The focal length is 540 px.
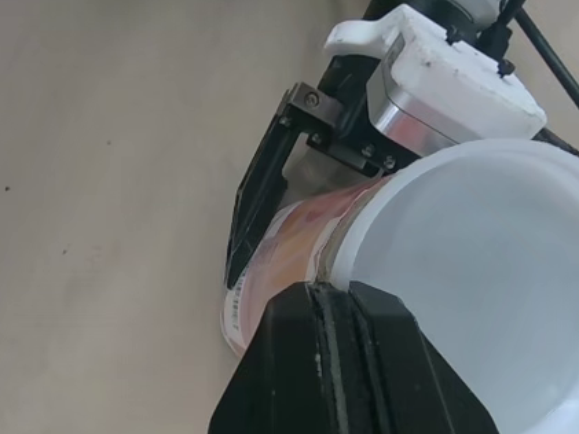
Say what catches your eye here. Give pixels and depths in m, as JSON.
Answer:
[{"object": "white lid", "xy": [502, 287], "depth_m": 0.117}]

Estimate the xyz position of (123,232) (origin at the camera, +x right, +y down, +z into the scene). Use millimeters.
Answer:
(-71, 7, 228)

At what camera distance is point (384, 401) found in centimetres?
6.2

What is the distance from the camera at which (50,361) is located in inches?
8.46

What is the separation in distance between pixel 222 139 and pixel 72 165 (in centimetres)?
6.5

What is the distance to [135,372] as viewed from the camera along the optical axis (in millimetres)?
221

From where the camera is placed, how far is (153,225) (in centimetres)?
23.1

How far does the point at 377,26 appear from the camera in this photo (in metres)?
0.192

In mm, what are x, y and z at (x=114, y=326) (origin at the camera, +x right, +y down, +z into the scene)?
(-73, 46, 222)

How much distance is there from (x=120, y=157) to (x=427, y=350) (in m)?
0.191

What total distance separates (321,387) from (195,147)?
189mm

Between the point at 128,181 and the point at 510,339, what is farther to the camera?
the point at 128,181

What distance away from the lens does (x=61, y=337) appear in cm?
21.7

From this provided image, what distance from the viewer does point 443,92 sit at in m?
0.155

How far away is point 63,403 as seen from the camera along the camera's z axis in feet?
0.701

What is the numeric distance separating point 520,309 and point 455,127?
0.062m

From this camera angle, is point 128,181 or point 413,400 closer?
point 413,400
